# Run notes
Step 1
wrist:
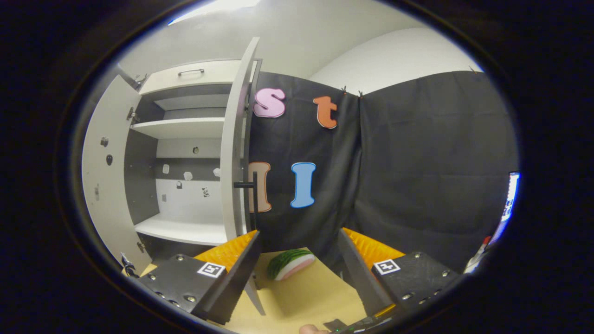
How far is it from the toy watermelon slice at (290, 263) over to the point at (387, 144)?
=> 98.8 centimeters.
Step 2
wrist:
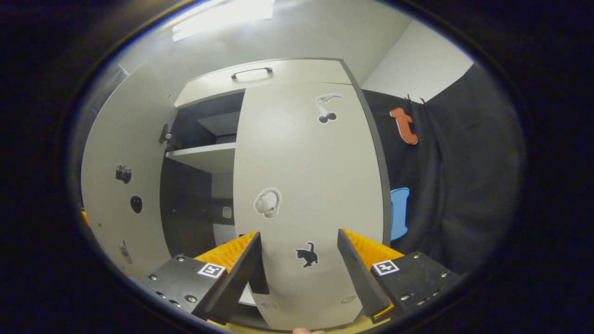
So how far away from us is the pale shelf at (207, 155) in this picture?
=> 33.4 centimeters.
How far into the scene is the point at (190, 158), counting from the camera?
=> 33.8 centimeters.
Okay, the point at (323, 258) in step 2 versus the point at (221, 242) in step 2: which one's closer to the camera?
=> The point at (323, 258) in step 2.
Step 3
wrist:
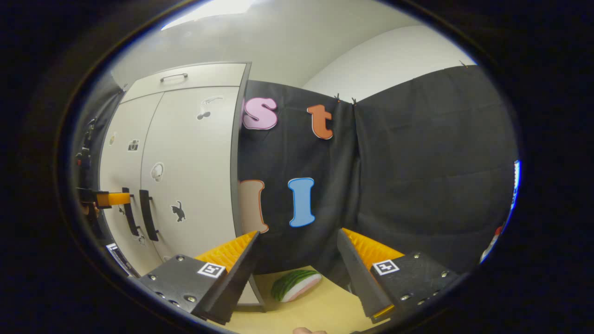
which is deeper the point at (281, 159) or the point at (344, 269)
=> The point at (344, 269).
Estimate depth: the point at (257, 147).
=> 72.8 centimeters.
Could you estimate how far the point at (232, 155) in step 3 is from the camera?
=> 32.2 centimeters.
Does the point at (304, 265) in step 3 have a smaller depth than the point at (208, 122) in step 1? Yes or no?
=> No.
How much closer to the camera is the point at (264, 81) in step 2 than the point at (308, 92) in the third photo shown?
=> 61.1 centimeters.
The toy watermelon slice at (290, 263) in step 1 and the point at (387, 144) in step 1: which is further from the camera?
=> The point at (387, 144) in step 1.
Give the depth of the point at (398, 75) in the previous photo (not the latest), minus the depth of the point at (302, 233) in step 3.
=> 25.1 centimeters.
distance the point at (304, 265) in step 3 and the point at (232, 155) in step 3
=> 93.1 centimeters.
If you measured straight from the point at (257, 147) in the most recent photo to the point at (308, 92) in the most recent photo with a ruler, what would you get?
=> 59.2 centimeters.
